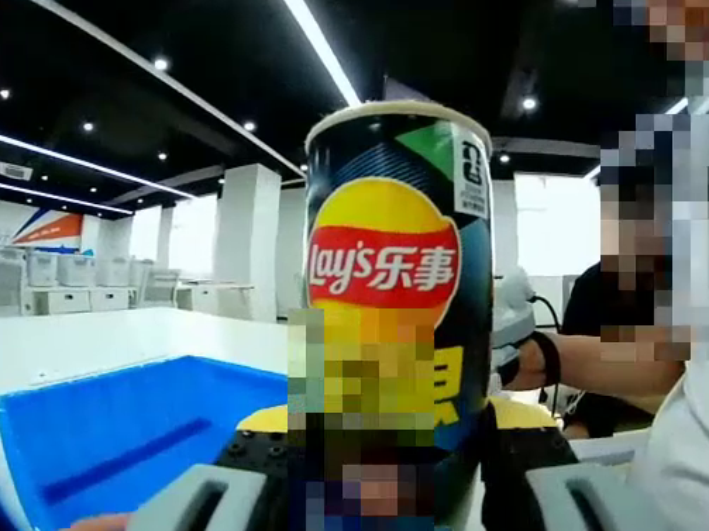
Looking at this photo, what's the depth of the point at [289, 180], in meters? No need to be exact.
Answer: It's roughly 5.15 m from the lens.
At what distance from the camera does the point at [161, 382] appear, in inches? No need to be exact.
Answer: Roughly 8 in from the viewpoint.
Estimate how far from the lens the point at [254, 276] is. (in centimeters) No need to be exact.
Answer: 398 cm from the camera.
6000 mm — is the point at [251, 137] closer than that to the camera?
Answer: Yes.
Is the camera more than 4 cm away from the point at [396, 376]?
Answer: Yes.
